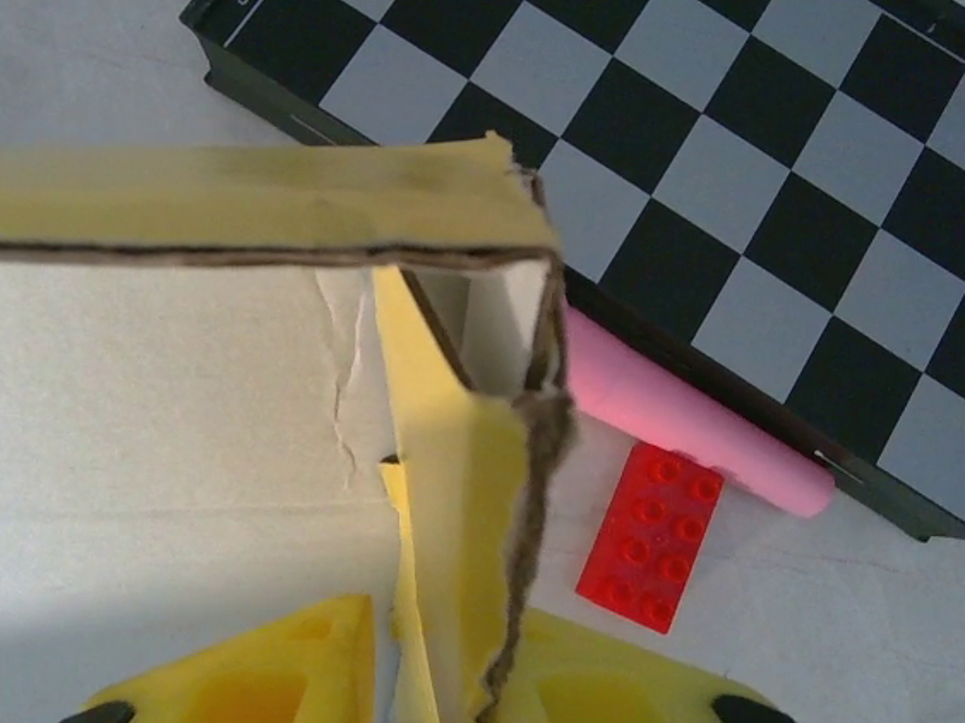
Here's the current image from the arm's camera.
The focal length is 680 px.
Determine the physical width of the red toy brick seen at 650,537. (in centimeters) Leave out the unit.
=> 3.4
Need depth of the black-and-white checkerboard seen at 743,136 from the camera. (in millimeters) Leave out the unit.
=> 251
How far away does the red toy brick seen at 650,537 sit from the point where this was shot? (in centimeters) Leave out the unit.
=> 25.0
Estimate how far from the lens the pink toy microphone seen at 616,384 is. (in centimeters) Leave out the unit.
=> 24.2
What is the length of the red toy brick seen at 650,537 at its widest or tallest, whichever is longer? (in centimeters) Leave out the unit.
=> 6.3
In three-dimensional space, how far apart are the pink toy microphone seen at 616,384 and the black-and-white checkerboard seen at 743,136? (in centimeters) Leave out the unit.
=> 10.7
